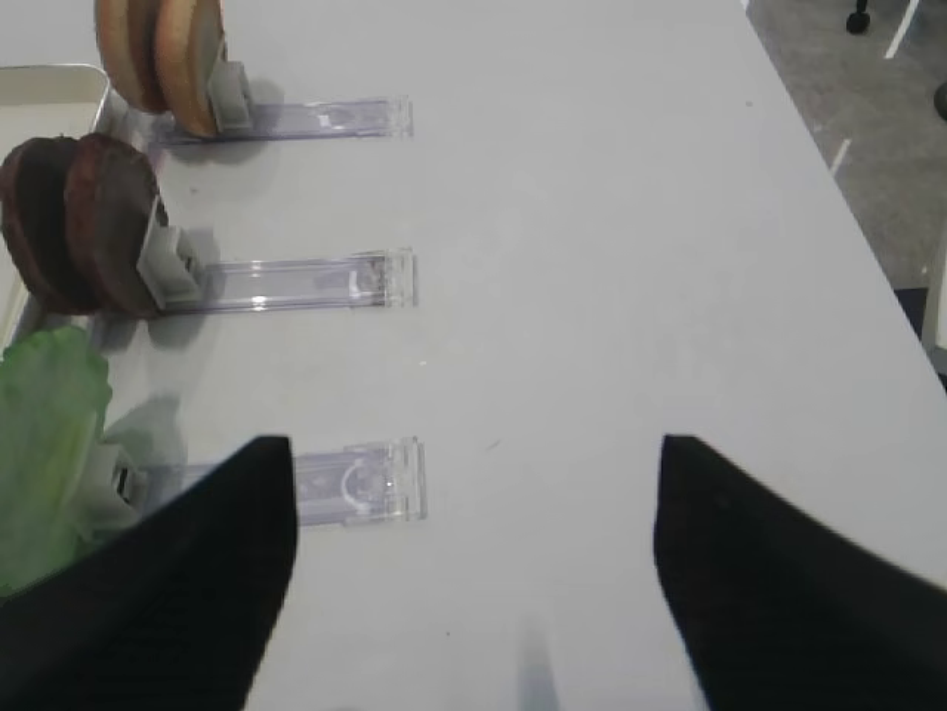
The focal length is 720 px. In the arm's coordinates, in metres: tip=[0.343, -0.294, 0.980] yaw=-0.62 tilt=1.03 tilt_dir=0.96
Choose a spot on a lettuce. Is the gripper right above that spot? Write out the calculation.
Lettuce: pixel (45, 446)
Spot straight below the gripper: below the picture
Gap right in the picture ~ -0.167 m
Gap up in the picture ~ 0.080 m
Picture right, in the arm's axes = (cos(yaw), sin(yaw)) = (cos(-0.62), sin(-0.62)) = (0.814, -0.581)
Picture up, in the arm's axes = (-sin(yaw), cos(yaw)) = (0.581, 0.814)
Move = gap right * picture right + gap up * picture up = -0.167 * (0.814, -0.581) + 0.080 * (0.581, 0.814) = (-0.089, 0.162) m
Target = tip + move = (0.343, -0.294) + (-0.089, 0.162) = (0.254, -0.132) m
Length of the move = sqrt((-0.089)**2 + 0.162**2) = 0.185 m
Lined up (within 0.02 m)? 0.185 >= 0.02, so no
